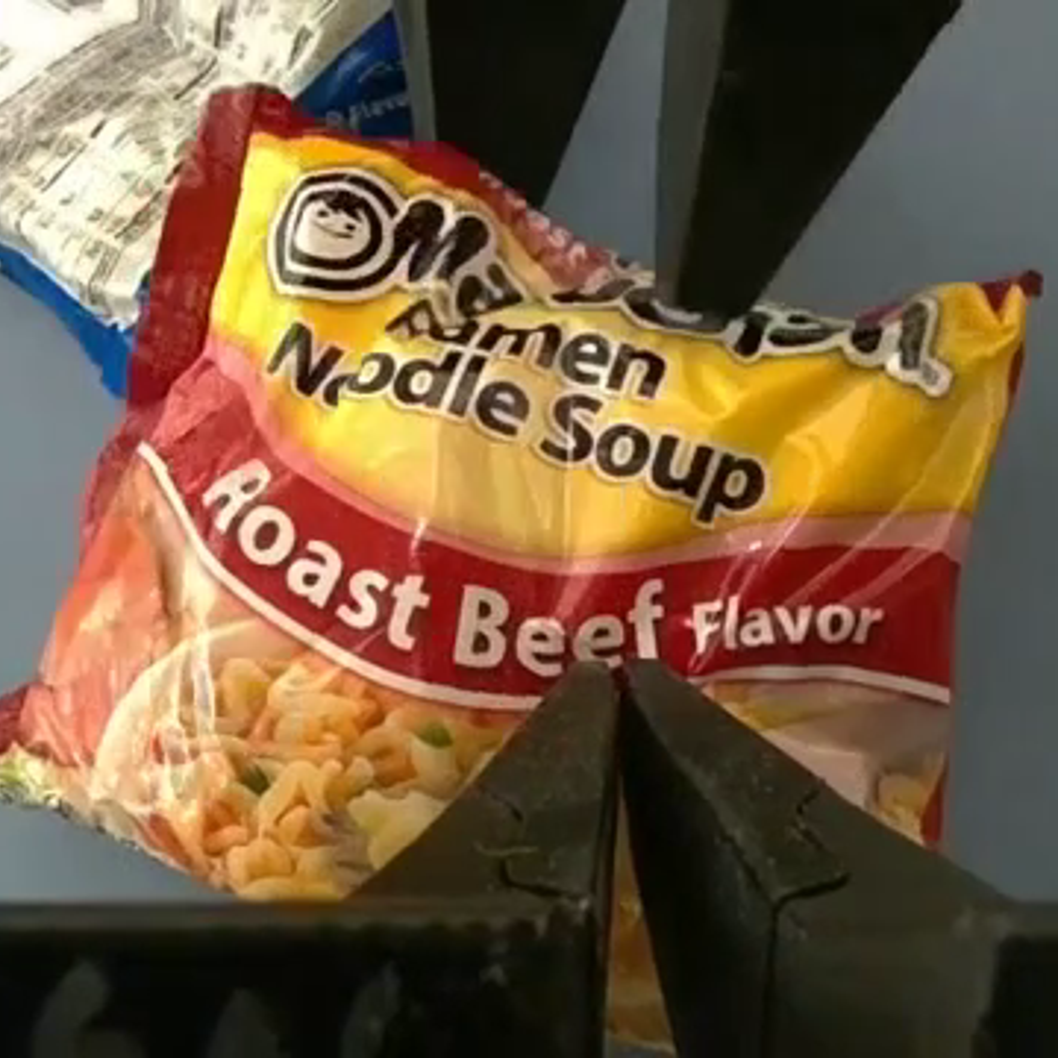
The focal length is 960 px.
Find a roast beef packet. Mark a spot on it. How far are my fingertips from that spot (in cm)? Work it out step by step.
Where the fingertips would meet: pixel (622, 704), depth ≈ 11.0 cm
Roast beef packet: pixel (559, 559), depth ≈ 10.3 cm
Forward = object depth − fingertip depth = 10.3 − 11.0 = -0.7 cm
Right of the fingertips ≈ -0.7 cm
Down from the fingertips ≈ -1.7 cm
Straight-line distance = √(forward² + right² + down²) = √((-0.7)² + (-0.7)² + (-1.7)²) = 2.0 cm
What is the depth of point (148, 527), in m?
0.110
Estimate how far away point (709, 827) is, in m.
0.071
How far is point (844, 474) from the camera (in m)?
0.102
